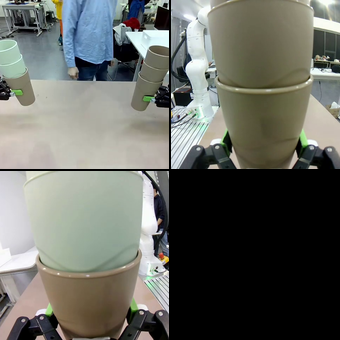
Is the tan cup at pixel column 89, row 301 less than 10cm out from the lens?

Yep.

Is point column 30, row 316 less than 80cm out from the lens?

Yep.

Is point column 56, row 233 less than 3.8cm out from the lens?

Nope.

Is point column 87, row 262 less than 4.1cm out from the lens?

Nope.

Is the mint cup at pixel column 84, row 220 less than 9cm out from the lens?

Yep.

